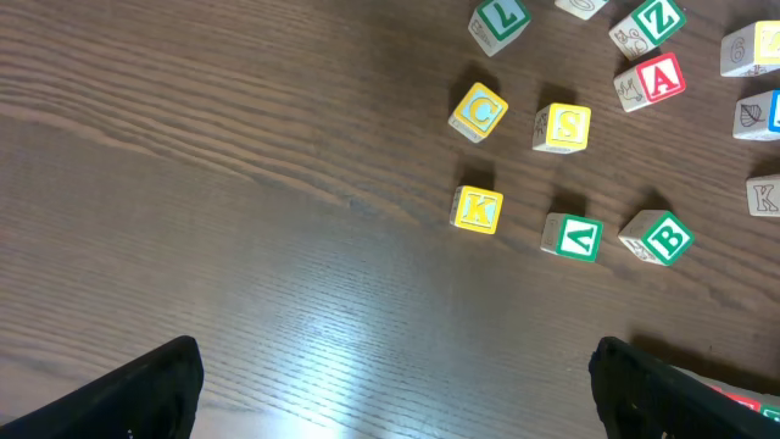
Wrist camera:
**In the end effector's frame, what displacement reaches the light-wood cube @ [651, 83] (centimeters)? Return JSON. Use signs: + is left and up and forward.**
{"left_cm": -18.6, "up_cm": 3.6, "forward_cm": 22.6}

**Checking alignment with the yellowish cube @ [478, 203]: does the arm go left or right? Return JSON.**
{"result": "right"}

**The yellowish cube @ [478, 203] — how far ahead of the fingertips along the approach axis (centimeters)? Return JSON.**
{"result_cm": 19.1}

